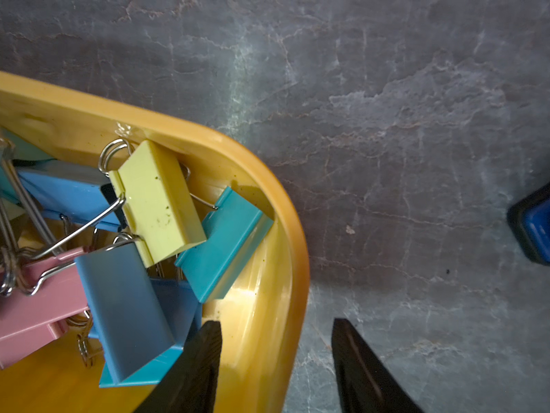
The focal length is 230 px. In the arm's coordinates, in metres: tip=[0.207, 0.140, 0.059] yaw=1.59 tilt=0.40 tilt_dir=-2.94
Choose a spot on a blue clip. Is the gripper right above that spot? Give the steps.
Blue clip: pixel (212, 263)
Where the gripper would land: (274, 335)
Error right in the image ≈ -0.033 m
Error up in the image ≈ 0.022 m
Image right, in the arm's axes = (cos(yaw), sin(yaw)) = (cos(1.59), sin(1.59)) = (-0.019, 1.000)
Image up, in the arm's axes = (-sin(yaw), cos(yaw)) = (-1.000, -0.019)
Move = error right × image right + error up × image up = -0.033 × (-0.019, 1.000) + 0.022 × (-1.000, -0.019) = (-0.021, -0.033) m
Target = tip + move = (0.207, 0.140) + (-0.021, -0.033) = (0.186, 0.107) m
Length of the move = √((-0.021)² + (-0.033)²) = 0.039 m
Lined up (within 0.02 m)? 0.039 ≥ 0.02, so no
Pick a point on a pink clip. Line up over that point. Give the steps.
Pink clip: pixel (24, 320)
Where the gripper would land: (274, 335)
Error right in the image ≈ -0.126 m
Error up in the image ≈ -0.006 m, ignoring height (the point only appears above the landing spot because of the viewpoint)
Image right, in the arm's axes = (cos(yaw), sin(yaw)) = (cos(1.59), sin(1.59)) = (-0.019, 1.000)
Image up, in the arm's axes = (-sin(yaw), cos(yaw)) = (-1.000, -0.019)
Move = error right × image right + error up × image up = -0.126 × (-0.019, 1.000) + (-0.006) × (-1.000, -0.019) = (0.008, -0.126) m
Target = tip + move = (0.207, 0.140) + (0.008, -0.126) = (0.215, 0.014) m
Length of the move = √(0.008² + (-0.126)²) = 0.126 m
Lined up before moving (within 0.02 m)? 0.126 ≥ 0.02, so no
